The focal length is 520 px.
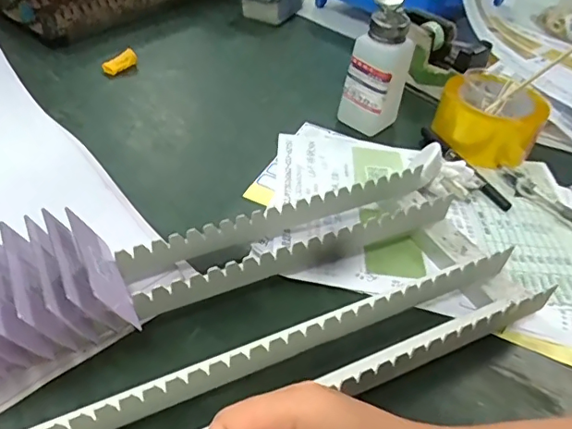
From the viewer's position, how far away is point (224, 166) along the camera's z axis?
1.737 ft

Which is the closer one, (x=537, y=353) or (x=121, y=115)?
(x=537, y=353)

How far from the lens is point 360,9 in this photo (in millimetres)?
780

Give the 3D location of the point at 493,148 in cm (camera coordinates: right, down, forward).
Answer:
(22.6, -7.2, 58.3)

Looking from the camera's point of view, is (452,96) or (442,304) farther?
(452,96)

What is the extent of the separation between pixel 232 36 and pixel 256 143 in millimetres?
254

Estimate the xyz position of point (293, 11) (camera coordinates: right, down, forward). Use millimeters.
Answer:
(11, -302, 782)

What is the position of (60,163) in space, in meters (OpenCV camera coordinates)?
(-0.203, -0.046, 0.461)

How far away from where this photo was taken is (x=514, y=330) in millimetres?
416

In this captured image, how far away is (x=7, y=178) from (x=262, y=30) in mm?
437

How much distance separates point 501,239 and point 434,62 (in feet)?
0.91

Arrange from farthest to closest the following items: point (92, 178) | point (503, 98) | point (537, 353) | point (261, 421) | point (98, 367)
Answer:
point (503, 98) > point (92, 178) > point (537, 353) > point (98, 367) > point (261, 421)

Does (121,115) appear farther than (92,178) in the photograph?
Yes

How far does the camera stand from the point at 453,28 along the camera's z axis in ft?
2.12

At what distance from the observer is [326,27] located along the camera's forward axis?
2.569 feet

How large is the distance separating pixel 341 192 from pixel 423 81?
0.28 metres

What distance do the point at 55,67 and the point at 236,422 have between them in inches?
21.25

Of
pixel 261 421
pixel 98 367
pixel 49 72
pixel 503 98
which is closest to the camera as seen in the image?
pixel 261 421

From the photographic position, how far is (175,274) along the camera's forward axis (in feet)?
1.36

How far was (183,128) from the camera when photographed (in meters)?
0.56

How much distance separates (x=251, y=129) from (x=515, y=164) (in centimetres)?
29.3

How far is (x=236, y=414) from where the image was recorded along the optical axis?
0.818 feet

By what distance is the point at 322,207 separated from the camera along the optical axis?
1.489 ft
